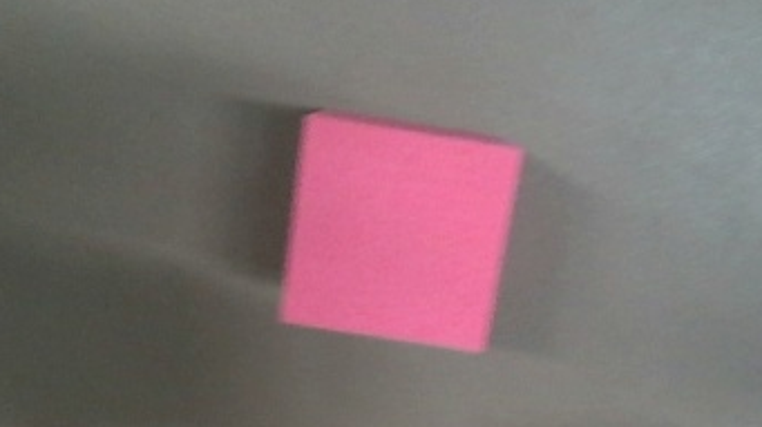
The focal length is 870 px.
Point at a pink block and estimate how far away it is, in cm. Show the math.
Pixel: (401, 220)
Edge pixels: (292, 215), (504, 250)
Apparent size = sqrt((504 - 292)^2 + (250 - 215)^2) = 215 px
Actual size ≈ 5.9 cm
Depth = focal length * actual size / apparent size = 870 * 5.9 / 215 = 23.9 cm
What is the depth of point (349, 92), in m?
0.29
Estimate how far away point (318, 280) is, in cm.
24.5
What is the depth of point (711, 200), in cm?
29.5
